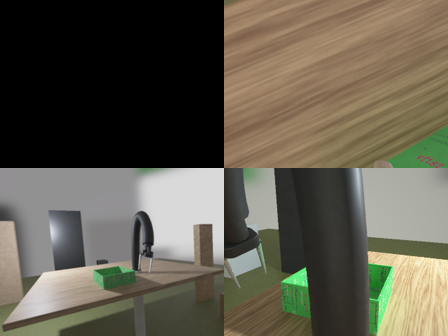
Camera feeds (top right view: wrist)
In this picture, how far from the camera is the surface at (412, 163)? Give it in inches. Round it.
About 8 inches
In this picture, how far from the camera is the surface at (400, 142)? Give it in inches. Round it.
About 8 inches
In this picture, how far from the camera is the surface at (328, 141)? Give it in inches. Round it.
About 7 inches
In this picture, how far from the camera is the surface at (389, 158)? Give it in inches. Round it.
About 8 inches
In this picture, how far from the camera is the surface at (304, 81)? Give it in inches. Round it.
About 7 inches
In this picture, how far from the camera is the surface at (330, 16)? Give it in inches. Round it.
About 7 inches
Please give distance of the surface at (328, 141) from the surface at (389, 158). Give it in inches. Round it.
About 2 inches
